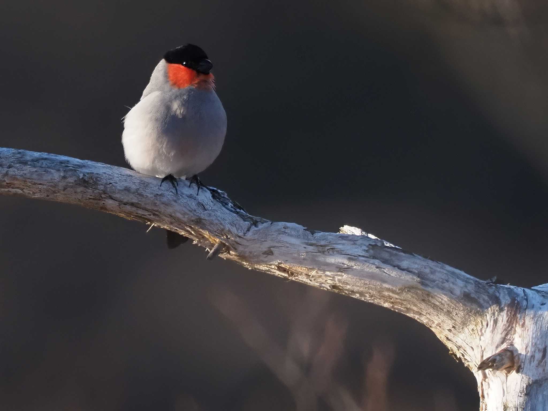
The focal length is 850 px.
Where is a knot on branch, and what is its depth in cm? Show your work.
Location: (499, 361)
Edge pixels: (477, 367), (516, 357)
Span in pixels = sqrt((516 - 477)^2 + (367 - 357)^2) = 40 px
Physical span: about 2.7 cm
Depth = focal length * physical span / span in pixels = 850 * 2.7 / 40 = 57.4 cm
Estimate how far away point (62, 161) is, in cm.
62.6
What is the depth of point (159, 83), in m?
0.73
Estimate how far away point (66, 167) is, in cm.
62.5
